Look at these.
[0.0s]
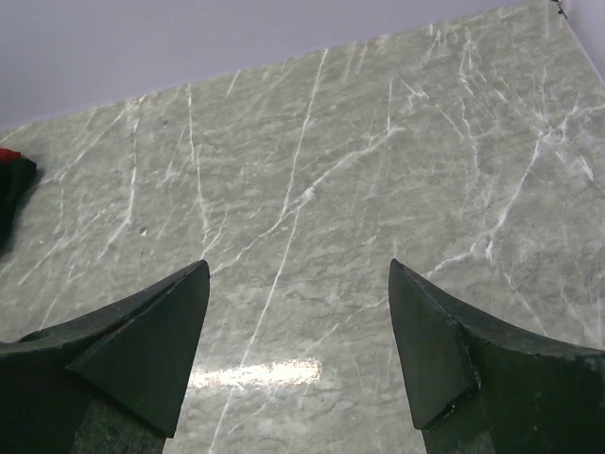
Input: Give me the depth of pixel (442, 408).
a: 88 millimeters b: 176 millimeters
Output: a: 88 millimeters
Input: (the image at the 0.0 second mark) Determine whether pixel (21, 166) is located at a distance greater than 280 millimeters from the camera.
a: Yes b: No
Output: a: Yes
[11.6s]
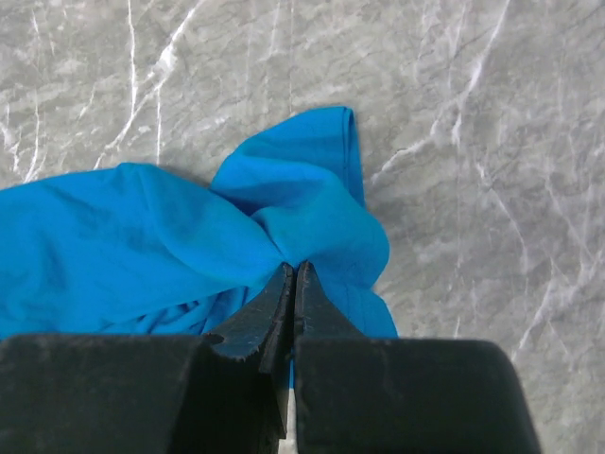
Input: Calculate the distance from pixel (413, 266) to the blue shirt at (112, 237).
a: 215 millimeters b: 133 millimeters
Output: a: 215 millimeters
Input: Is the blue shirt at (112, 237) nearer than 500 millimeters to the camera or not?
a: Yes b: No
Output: a: Yes
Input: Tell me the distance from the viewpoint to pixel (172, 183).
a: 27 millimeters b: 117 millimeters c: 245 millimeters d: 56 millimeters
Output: c: 245 millimeters
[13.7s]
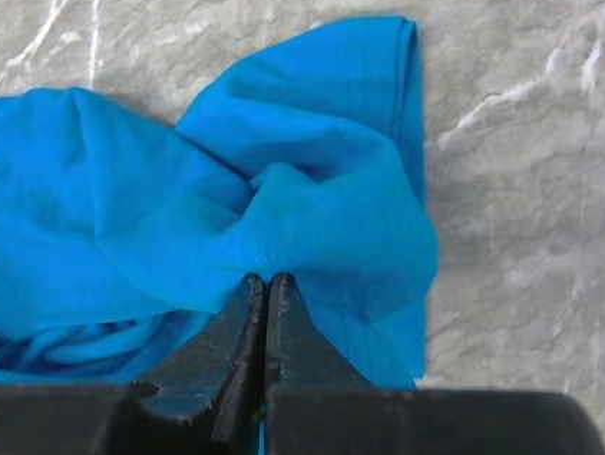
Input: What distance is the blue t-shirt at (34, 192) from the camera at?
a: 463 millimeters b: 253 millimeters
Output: b: 253 millimeters
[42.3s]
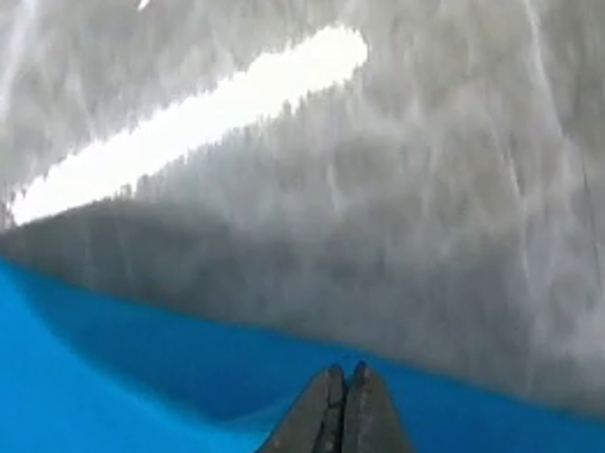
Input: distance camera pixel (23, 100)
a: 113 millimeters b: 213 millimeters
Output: b: 213 millimeters
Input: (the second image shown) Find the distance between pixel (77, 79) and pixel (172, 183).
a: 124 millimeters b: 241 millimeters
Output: a: 124 millimeters
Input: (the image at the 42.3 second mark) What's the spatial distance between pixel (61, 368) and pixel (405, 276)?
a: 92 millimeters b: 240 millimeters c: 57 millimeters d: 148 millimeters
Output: a: 92 millimeters
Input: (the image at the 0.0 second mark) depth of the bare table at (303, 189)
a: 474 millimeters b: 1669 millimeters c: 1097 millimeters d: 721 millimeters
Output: a: 474 millimeters
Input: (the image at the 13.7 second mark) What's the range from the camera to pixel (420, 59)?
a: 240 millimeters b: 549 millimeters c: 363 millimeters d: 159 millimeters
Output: a: 240 millimeters
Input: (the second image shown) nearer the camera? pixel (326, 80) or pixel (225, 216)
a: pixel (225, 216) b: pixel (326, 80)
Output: a: pixel (225, 216)
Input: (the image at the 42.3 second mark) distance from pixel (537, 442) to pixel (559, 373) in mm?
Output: 16 millimeters
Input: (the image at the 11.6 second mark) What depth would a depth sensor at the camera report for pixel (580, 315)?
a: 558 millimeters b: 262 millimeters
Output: b: 262 millimeters
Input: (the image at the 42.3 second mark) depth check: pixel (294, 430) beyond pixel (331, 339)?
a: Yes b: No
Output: b: No
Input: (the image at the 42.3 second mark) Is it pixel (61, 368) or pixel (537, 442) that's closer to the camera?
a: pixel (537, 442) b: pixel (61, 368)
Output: a: pixel (537, 442)
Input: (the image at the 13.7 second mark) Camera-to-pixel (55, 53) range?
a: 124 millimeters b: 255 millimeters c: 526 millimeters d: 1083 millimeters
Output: b: 255 millimeters
